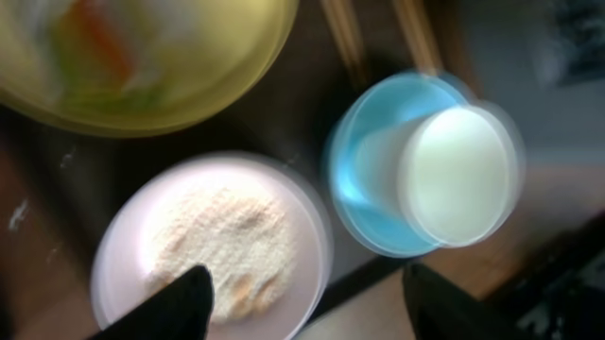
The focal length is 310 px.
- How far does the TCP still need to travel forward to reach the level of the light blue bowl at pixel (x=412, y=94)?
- 13.6 cm
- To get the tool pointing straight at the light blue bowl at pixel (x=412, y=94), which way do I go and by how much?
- 7.3 cm to the right / 2.7 cm up
